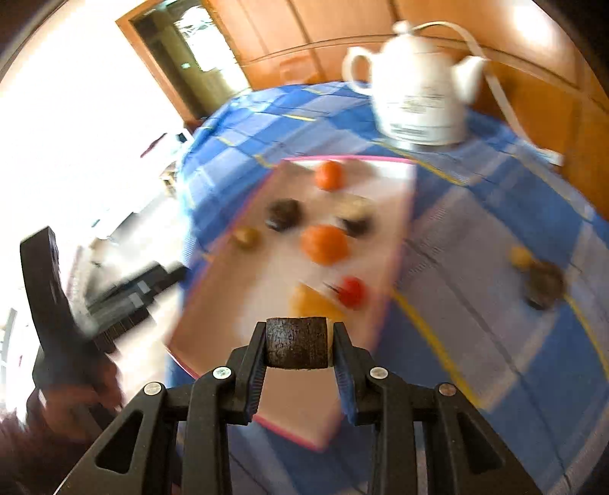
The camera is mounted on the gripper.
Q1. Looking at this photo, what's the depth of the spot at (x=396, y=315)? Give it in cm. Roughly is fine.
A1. The spot at (x=396, y=315) lies at roughly 18 centimetres from the camera.

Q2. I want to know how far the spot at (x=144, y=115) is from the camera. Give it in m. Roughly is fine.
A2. From the viewpoint of this photo, the spot at (x=144, y=115) is 1.70 metres away.

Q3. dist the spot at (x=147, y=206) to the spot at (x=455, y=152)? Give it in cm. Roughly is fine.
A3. The vector from the spot at (x=147, y=206) to the spot at (x=455, y=152) has a length of 256 centimetres.

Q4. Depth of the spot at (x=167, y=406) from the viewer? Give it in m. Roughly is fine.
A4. The camera sees the spot at (x=167, y=406) at a depth of 0.06 metres.

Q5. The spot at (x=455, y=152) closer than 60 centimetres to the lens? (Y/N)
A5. Y.

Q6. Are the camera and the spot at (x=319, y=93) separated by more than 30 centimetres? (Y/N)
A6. Y.

